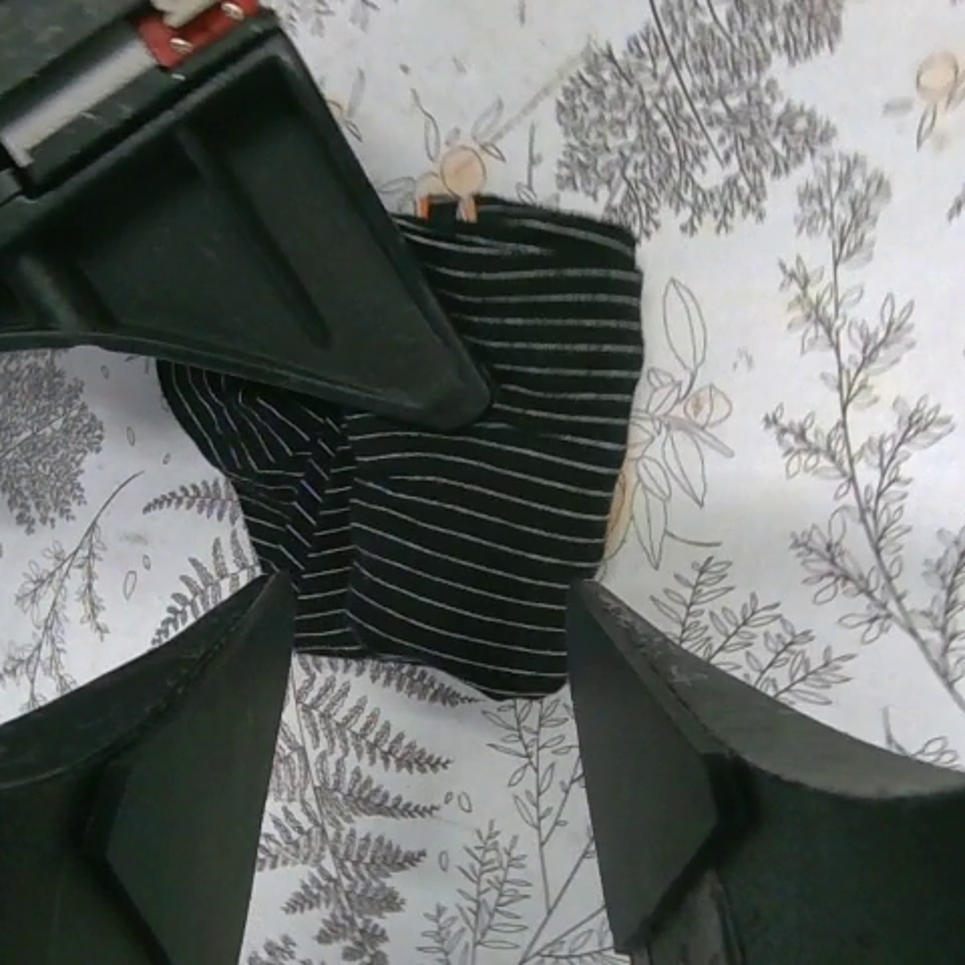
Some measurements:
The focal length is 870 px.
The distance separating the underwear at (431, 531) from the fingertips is 2.1 in.
